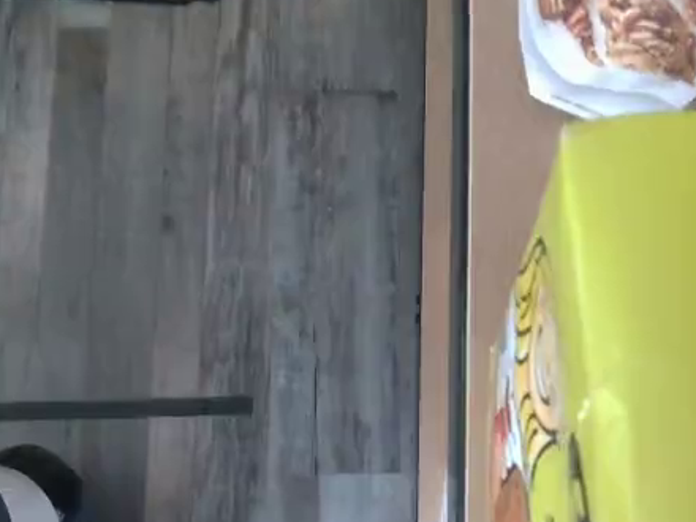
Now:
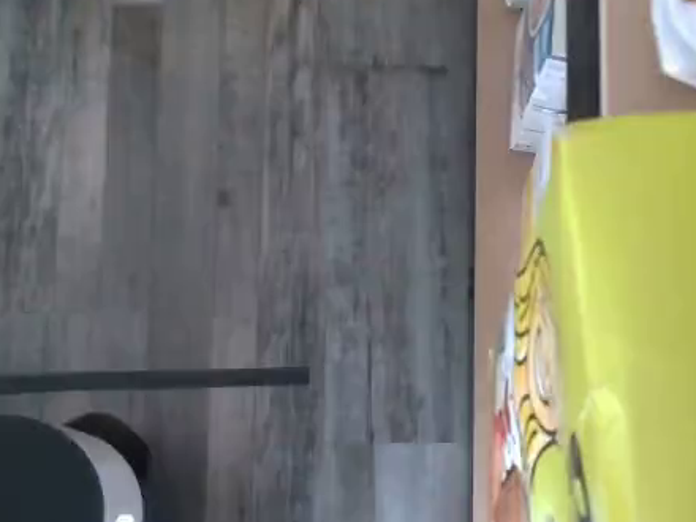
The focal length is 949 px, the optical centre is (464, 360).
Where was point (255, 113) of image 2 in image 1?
[201, 137]
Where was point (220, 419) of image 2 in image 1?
[160, 450]
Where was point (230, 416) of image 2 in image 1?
[170, 447]
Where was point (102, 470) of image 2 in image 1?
[13, 507]
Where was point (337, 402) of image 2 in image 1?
[282, 432]
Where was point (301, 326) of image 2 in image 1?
[245, 354]
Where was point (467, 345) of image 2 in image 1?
[416, 374]
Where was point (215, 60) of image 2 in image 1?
[161, 84]
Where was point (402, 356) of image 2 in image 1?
[349, 385]
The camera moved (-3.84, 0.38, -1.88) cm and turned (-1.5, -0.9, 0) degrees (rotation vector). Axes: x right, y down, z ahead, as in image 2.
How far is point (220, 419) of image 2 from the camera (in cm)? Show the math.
In image 1: (160, 450)
Lens distortion: small
Without the rotation = (160, 450) rotated by (1.5, 0.9, 0) degrees = (177, 425)
Parallax in x = 177 − 220 = -43 px
Pixels from centre = 177 − 464 = -287 px
Depth = (focal length × move right − pixels from centre × move ahead) / parallax = (949 × (-3.84) − (-287) × (-1.88)) / (-43) = (-3644.16 − 539.56) / (-43) = -4183.72 / (-43) = 97.3 cm
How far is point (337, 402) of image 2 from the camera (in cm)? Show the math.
In image 1: (282, 432)
Lens distortion: small
Without the rotation = (282, 432) rotated by (1.5, 0.9, 0) degrees = (298, 407)
Parallax in x = 298 − 337 = -39 px
Pixels from centre = 298 − 464 = -166 px
Depth = (focal length × move right − pixels from centre × move ahead) / parallax = (949 × (-3.84) − (-166) × (-1.88)) / (-39) = (-3644.16 − 312.08) / (-39) = -3956.24 / (-39) = 101.4 cm
